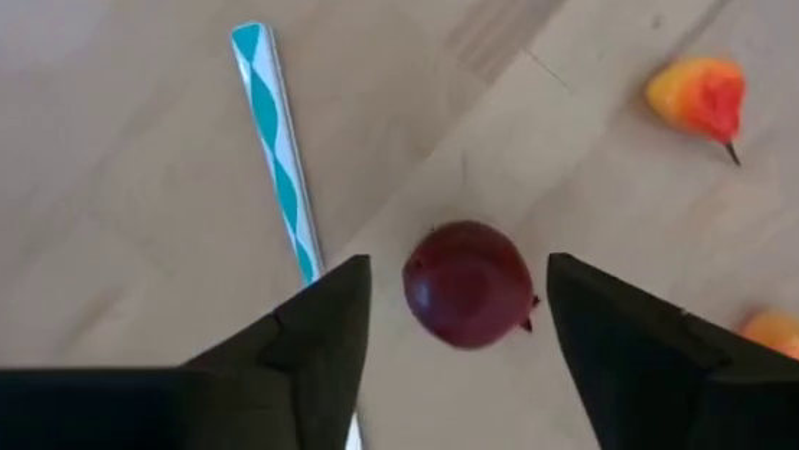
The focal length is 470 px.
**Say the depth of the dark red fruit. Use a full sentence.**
From the viewpoint of this photo, the dark red fruit is 16.1 cm away.

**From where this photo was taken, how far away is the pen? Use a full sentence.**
Looking through the camera, the pen is about 19.0 cm away.

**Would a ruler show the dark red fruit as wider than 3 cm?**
yes

